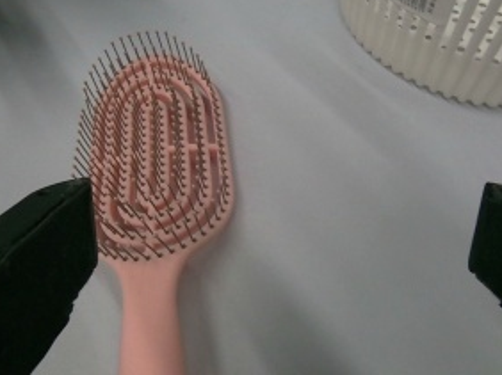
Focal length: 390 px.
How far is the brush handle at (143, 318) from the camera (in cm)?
14.2
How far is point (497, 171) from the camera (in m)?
0.177
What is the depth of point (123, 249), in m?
0.156
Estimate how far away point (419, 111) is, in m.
0.200
